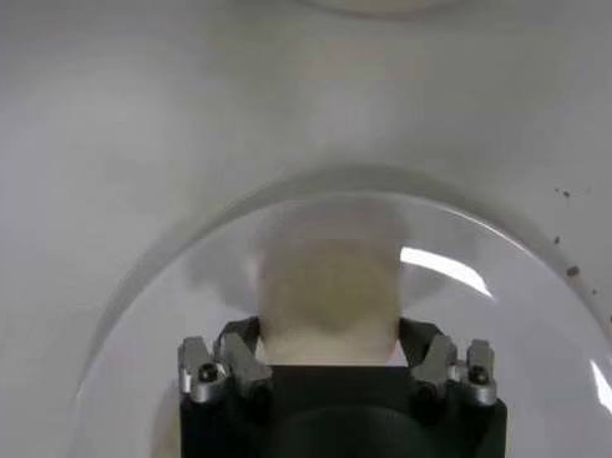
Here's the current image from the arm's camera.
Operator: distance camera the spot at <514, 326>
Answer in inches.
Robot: 9.5 in
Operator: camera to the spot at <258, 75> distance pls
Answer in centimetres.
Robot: 25.9 cm
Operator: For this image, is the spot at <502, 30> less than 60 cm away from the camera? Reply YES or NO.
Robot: YES
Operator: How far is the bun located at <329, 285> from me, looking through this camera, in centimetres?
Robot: 23.6 cm
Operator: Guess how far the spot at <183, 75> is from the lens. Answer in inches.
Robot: 10.2 in
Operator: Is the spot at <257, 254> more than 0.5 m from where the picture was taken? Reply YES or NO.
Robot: NO
